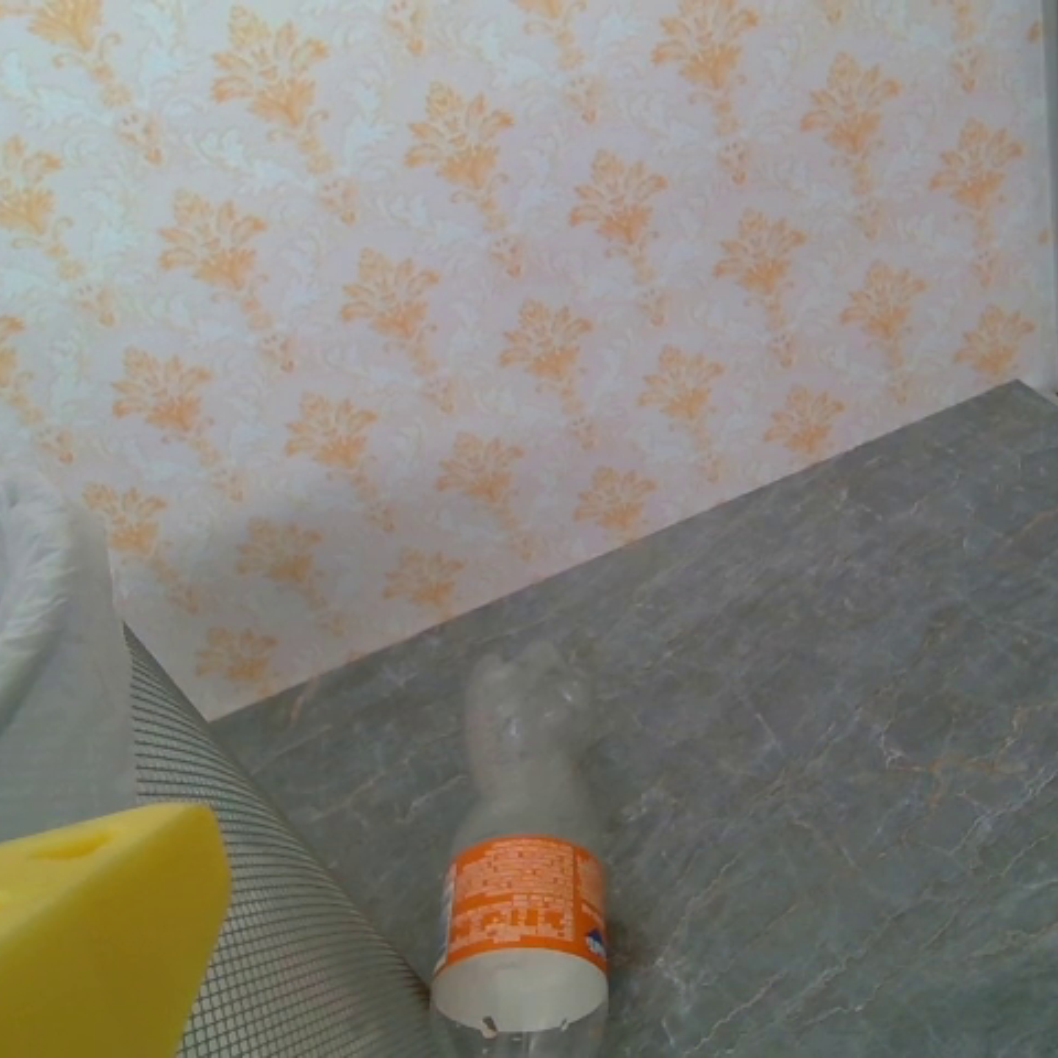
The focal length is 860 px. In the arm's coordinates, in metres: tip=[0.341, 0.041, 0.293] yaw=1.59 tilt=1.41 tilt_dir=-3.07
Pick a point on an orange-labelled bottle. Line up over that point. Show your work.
Orange-labelled bottle: at (521, 915)
Going straight down, the gripper lands: below the picture
Gap right in the picture ≈ -0.129 m
Gap up in the picture ≈ 0.127 m
Picture right, in the arm's axes = (cos(yaw), sin(yaw)) = (cos(1.59), sin(1.59)) = (-0.019, 1.000)
Picture up, in the arm's axes = (-sin(yaw), cos(yaw)) = (-1.000, -0.019)
Move = gap right · picture right + gap up · picture up = -0.129 · (-0.019, 1.000) + 0.127 · (-1.000, -0.019) = (-0.125, -0.131) m
Target = tip + move = (0.341, 0.041) + (-0.125, -0.131) = (0.216, -0.090) m
Length of the move = √((-0.125)² + (-0.131)²) = 0.181 m
Lined up to begin with (within 0.02 m)? 0.181 ≥ 0.02, so no
